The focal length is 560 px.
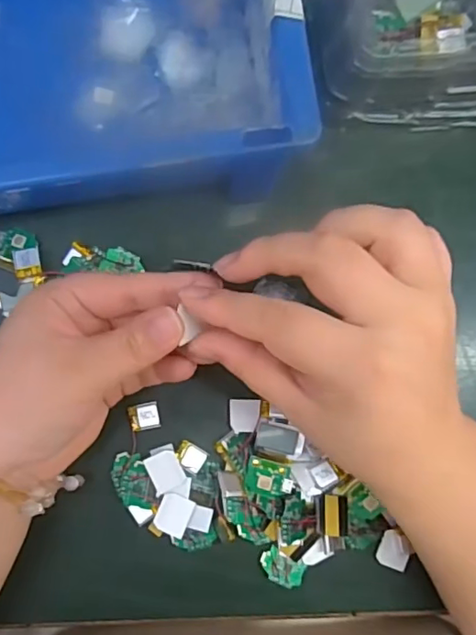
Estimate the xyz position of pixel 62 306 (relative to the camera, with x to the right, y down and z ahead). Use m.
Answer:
(-0.082, -0.004, 0.245)

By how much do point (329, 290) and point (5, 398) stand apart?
0.140 m

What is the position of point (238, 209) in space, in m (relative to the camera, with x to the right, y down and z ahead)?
(-0.004, -0.061, 0.338)

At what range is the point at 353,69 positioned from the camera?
291mm

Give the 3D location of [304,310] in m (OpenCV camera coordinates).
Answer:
(0.022, -0.001, 0.219)

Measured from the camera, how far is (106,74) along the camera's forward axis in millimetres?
312

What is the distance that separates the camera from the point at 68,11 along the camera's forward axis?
320mm

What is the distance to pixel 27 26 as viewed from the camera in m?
0.318

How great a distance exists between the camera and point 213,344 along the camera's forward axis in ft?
0.789

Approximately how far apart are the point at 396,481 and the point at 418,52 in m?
0.207

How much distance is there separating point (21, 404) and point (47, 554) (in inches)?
4.78

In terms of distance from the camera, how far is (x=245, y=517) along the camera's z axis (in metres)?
0.301

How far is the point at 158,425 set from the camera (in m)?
0.311

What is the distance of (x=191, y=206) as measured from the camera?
331 mm

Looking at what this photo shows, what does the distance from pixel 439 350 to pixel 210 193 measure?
165mm

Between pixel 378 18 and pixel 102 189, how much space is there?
16.3cm

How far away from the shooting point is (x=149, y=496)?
0.302m

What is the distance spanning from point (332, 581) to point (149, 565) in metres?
0.109
